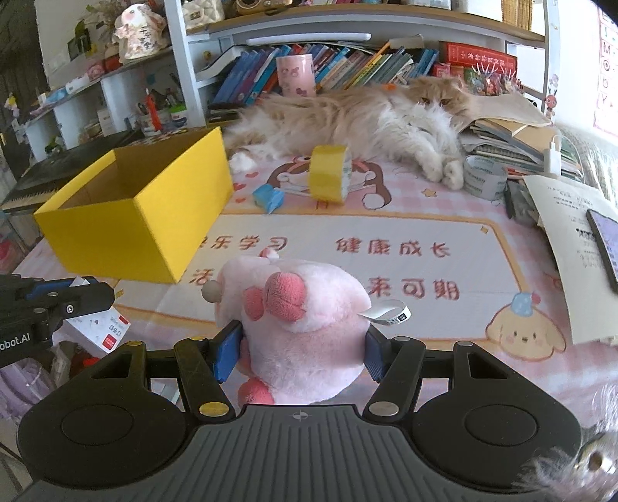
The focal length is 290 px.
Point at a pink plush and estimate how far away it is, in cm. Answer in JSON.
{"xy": [297, 328], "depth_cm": 10.7}
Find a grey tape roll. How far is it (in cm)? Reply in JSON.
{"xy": [484, 175], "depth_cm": 35.8}
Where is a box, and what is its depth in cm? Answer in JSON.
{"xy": [131, 208], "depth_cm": 24.0}
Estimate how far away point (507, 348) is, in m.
0.202
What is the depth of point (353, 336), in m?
0.110
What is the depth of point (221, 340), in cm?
10.3
